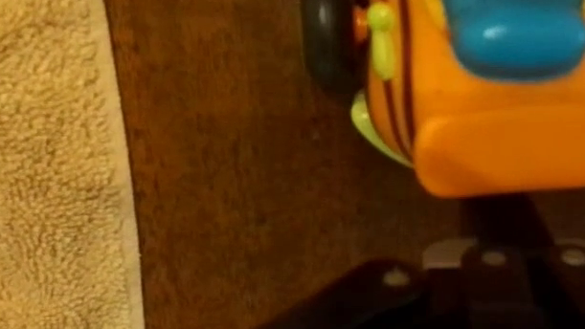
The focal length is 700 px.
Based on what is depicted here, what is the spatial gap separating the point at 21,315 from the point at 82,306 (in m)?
0.02

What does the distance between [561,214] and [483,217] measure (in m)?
0.07

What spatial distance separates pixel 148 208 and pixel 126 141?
21mm

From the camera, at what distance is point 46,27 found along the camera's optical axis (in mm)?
193

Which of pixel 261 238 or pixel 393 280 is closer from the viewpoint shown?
pixel 393 280

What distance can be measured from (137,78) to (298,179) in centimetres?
5.3

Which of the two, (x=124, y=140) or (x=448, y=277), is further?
(x=124, y=140)

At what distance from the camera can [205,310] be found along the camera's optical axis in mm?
218

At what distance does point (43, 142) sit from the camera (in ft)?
0.67

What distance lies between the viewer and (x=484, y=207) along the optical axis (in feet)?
0.49

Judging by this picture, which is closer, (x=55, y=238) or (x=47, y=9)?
(x=47, y=9)

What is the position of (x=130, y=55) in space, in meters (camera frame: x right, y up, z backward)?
(-0.044, 0.030, -0.199)

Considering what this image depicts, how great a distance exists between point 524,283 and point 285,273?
0.10 metres

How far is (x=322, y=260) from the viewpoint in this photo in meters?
0.21

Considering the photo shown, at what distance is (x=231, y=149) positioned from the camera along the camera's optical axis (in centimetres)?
20.2

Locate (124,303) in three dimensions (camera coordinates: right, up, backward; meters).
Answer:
(-0.050, -0.042, -0.220)

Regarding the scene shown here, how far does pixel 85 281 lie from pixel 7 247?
0.95 inches

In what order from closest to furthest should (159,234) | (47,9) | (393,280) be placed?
(393,280) < (47,9) < (159,234)

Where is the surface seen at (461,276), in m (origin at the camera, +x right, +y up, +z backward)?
(0.030, -0.020, -0.123)

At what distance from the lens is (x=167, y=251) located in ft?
0.70

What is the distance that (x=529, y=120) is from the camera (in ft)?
0.40

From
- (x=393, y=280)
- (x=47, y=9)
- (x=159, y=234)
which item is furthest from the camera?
(x=159, y=234)

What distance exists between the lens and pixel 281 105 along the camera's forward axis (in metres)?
0.20
